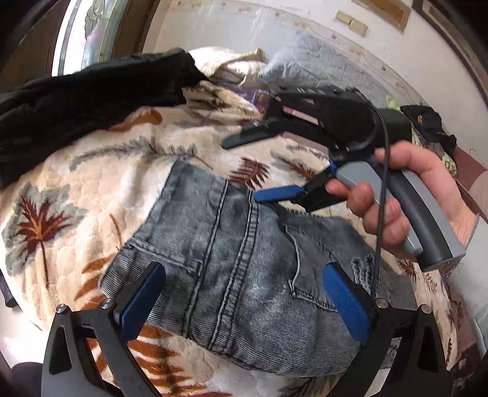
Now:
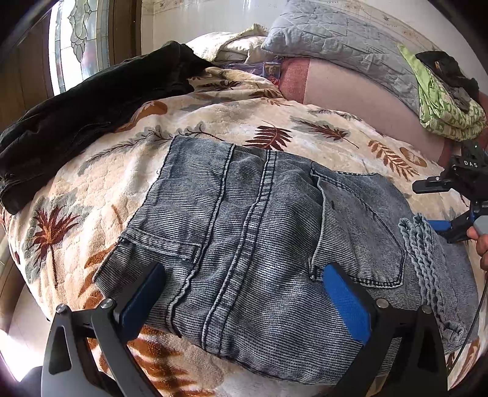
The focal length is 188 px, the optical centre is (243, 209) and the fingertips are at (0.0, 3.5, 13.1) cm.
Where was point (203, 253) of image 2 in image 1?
[205, 269]
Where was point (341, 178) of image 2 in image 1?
[303, 226]
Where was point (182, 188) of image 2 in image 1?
[184, 212]
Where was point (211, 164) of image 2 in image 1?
[209, 195]
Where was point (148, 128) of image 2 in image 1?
[144, 138]
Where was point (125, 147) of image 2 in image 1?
[118, 152]
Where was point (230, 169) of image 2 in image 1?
[225, 203]
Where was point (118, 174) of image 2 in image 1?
[113, 181]
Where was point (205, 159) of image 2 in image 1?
[204, 190]
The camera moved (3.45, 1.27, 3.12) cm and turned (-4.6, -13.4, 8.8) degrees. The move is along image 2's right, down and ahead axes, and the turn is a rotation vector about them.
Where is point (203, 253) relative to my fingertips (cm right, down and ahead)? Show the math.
In image 1: (205, 269)
Lens distortion: small
Corrected for the turn = (205, 269) rotated by (4.6, 13.4, -8.8) degrees = (258, 254)
Disparity in x = 258 − 203 = 55 px
Pixels from centre = 258 − 243 = 15 px
Depth = (focal length × move right − pixels from centre × move ahead) ÷ disparity = (188 × 3.45 − 15 × 3.12) ÷ 55 = (648.6 − 46.8) ÷ 55 = 601.8 ÷ 55 = 10.9 cm
Right of the camera = (x − centre x) × depth ÷ focal length = (203 − 243) × 10.9 ÷ 188 = -2.3 cm
Down from the camera = (y − centre y) × depth ÷ focal length = (253 − 209) × 10.9 ÷ 188 = 2.6 cm
From the fingertips = (right, down, depth) − fingertips = (-2.3, 2.6, 10.9) − (0.0, 3.5, 13.1) = (-2.3, -0.9, -2.2) cm
Would closing now pinch that exact spot? maybe
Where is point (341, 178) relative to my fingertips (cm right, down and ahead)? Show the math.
In image 1: (303, 226)
Lens distortion: too large to triangulate
Depth by eye ≈ 18.2 cm
Right of the camera ≈ 10.7 cm
Down from the camera ≈ -3.4 cm
From the fingertips = (right, down, depth) − fingertips = (10.7, -3.4, 18.2) − (0.0, 3.5, 13.1) = (10.7, -6.9, 5.1) cm
Would closing now pinch that exact spot? no
